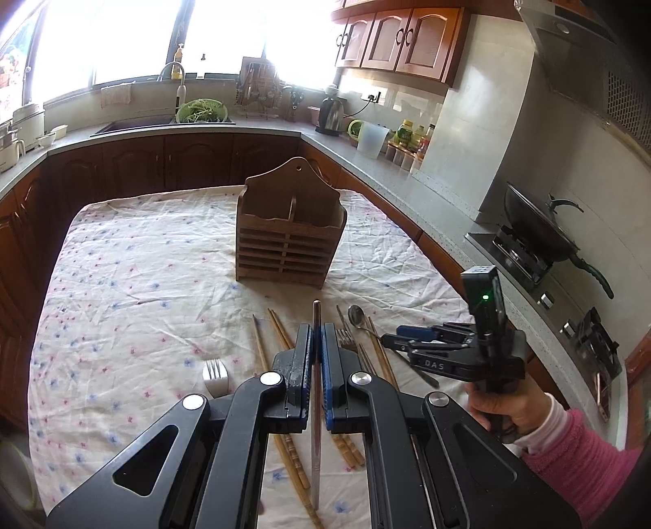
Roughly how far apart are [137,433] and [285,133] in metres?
1.359

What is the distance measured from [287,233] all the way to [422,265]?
0.351 metres

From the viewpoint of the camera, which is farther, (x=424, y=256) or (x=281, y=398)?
(x=424, y=256)

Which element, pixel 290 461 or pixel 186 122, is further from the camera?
pixel 186 122

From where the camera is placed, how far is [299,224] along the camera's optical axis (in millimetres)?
332

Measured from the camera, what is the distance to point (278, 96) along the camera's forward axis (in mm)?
1348

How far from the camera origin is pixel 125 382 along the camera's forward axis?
208 millimetres

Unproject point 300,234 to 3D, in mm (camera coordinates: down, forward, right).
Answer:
(-44, 344, -17)

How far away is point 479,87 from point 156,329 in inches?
46.46

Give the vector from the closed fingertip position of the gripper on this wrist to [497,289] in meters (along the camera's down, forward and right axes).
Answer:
(-0.014, 0.055, 0.171)

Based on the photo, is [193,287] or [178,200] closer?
[193,287]

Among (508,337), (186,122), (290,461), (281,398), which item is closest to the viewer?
(281,398)

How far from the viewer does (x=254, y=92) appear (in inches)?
49.93

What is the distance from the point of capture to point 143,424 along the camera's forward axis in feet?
0.596

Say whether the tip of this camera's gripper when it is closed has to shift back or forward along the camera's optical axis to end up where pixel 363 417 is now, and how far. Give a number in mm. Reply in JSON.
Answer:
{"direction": "back", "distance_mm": 63}

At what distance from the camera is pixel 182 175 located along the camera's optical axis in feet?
3.660

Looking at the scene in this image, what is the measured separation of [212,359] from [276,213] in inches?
9.08

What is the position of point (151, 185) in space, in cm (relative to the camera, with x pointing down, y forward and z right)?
(-42.4, 106.2, -83.9)

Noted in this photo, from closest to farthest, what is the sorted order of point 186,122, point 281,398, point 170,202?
point 281,398 → point 170,202 → point 186,122

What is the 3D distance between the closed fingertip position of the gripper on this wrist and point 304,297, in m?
0.261

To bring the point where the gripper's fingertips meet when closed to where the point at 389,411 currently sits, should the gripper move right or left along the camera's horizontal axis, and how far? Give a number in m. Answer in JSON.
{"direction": "right", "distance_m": 0.023}

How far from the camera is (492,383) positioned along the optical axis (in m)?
0.179

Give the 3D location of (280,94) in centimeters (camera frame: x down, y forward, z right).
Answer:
(-112.1, 134.8, -20.8)

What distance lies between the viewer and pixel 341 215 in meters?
0.343

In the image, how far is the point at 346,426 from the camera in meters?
0.067

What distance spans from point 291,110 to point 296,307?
5.089 feet

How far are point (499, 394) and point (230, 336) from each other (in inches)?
12.59
